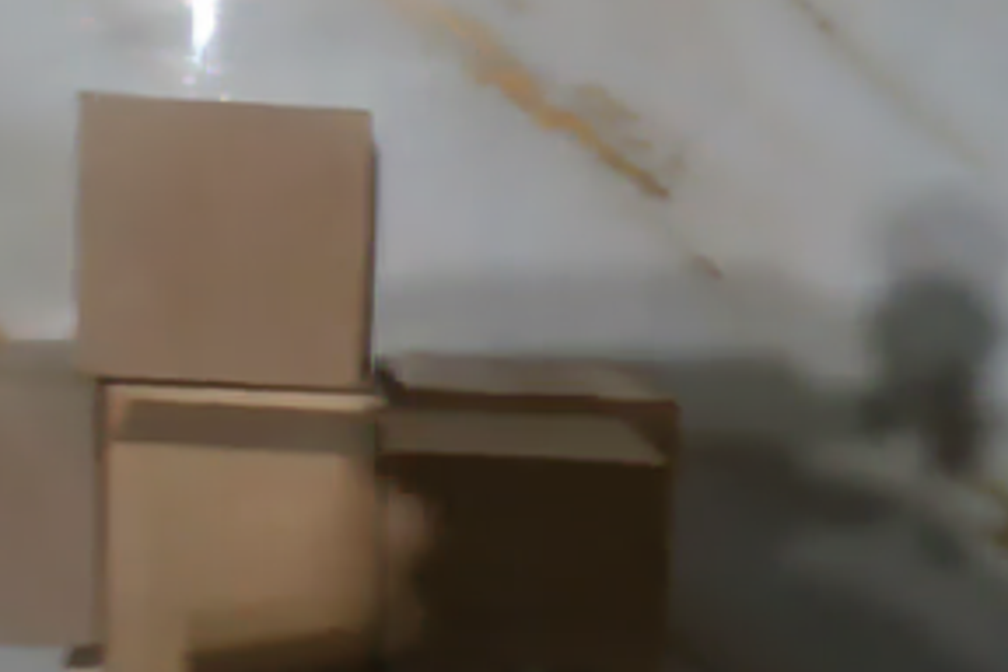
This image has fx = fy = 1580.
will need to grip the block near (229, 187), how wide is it about 5.9 cm
